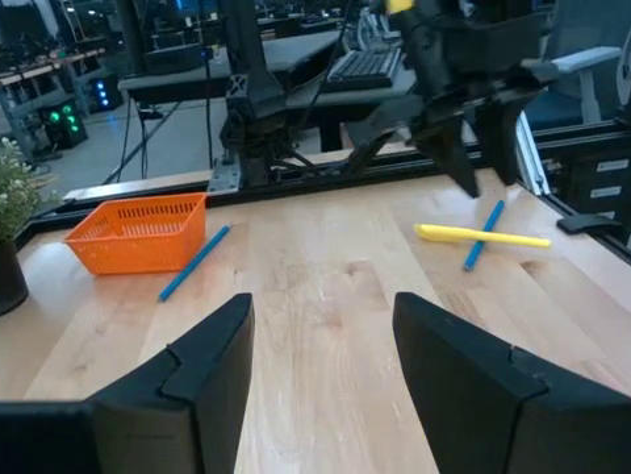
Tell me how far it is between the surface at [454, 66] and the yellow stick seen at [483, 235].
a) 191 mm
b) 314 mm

a

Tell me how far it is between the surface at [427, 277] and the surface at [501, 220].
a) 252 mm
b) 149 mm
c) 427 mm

b

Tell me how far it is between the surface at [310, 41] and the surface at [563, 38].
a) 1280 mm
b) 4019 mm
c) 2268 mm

a

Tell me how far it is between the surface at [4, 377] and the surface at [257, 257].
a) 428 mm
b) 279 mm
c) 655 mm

b

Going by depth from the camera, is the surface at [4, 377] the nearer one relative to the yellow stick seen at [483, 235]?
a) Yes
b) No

a

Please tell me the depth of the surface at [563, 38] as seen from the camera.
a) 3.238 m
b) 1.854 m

b

